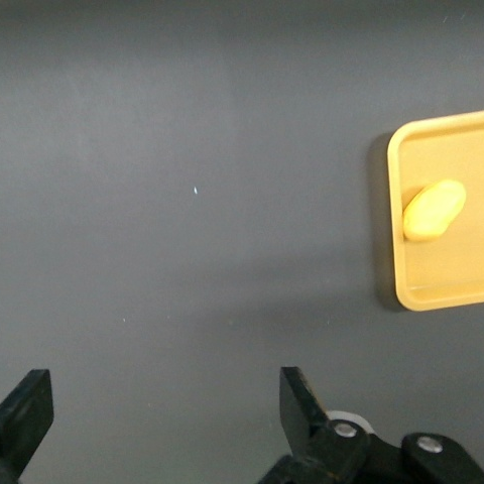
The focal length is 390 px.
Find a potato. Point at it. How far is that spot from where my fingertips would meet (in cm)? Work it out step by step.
Where the fingertips would meet: pixel (167, 394), depth ≈ 16.4 cm
Potato: pixel (434, 209), depth ≈ 50.0 cm
Ahead = object depth − fingertip depth = 50.0 − 16.4 = 33.6 cm
Right of the fingertips ≈ 32.3 cm
Down from the fingertips ≈ -11.0 cm
Straight-line distance = √(ahead² + right² + down²) = √(33.6² + 32.3² + (-11.0)²) = 47.9 cm
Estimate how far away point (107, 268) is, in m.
0.574
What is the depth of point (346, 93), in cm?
53.3
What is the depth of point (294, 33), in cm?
52.1
